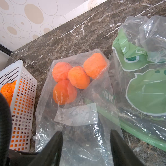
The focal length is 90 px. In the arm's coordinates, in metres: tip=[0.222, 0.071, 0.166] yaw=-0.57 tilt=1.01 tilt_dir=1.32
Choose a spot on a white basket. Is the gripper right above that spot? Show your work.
White basket: pixel (21, 67)
Going straight down, the gripper lands at: (116, 134)
Offset right in the picture ≈ -0.299 m
Offset up in the picture ≈ 0.204 m
Picture right, in the arm's axes = (cos(yaw), sin(yaw)) = (cos(-0.57), sin(-0.57)) = (0.842, -0.540)
Picture up, in the arm's axes = (-sin(yaw), cos(yaw)) = (0.540, 0.842)
Move = offset right × picture right + offset up × picture up = -0.299 × (0.842, -0.540) + 0.204 × (0.540, 0.842) = (-0.142, 0.333) m
Target = tip + move = (0.222, 0.071) + (-0.142, 0.333) = (0.080, 0.404) m
Length of the move = √((-0.142)² + 0.333²) = 0.362 m
Lined up (within 0.02 m)? 0.362 ≥ 0.02, so no
